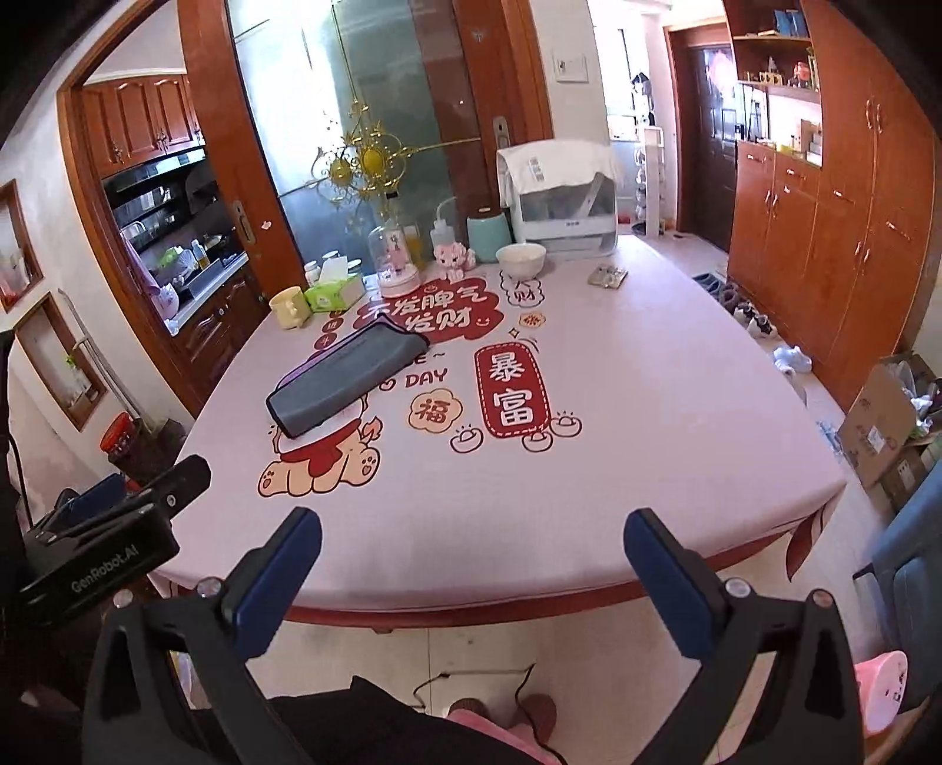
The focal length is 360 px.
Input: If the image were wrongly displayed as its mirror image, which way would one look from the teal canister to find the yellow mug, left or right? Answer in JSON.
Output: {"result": "right"}
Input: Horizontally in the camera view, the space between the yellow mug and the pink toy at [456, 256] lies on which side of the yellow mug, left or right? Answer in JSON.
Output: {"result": "right"}
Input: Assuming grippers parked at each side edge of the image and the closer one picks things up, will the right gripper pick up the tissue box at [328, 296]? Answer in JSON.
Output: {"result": "no"}
